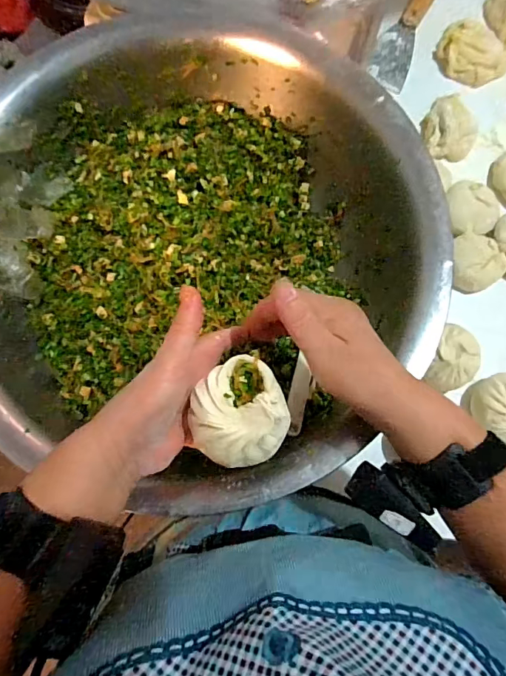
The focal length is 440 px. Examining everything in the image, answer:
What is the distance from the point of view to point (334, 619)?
217 mm

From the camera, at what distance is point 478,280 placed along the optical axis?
0.54 metres

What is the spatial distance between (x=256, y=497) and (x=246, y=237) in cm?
26.5

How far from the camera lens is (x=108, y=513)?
0.934ft

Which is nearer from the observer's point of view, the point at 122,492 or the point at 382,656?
the point at 382,656

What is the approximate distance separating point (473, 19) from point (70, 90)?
537 millimetres

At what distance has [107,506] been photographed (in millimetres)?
284

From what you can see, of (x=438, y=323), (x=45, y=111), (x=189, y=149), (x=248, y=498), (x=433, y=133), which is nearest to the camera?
(x=248, y=498)

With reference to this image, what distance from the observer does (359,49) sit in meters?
0.48

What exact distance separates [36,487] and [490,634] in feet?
0.86

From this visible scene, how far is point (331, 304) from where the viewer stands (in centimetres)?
30.5

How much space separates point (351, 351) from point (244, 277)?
0.660 feet

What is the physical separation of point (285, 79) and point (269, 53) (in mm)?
28

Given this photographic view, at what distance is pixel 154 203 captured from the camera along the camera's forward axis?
1.489 feet

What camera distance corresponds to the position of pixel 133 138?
1.604ft

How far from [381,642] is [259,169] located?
46.2 cm

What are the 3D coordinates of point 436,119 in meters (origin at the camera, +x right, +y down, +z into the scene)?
(0.231, -0.276, 0.567)

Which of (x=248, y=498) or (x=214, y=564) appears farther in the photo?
(x=248, y=498)

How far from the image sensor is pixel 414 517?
31.0cm

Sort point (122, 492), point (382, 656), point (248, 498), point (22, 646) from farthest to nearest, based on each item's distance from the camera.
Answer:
point (248, 498) > point (122, 492) > point (22, 646) > point (382, 656)

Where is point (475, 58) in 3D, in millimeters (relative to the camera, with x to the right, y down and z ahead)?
(287, -361, 581)

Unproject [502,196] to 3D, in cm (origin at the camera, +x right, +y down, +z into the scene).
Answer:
(31.9, -18.1, 57.1)

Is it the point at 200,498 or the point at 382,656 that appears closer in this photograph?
the point at 382,656
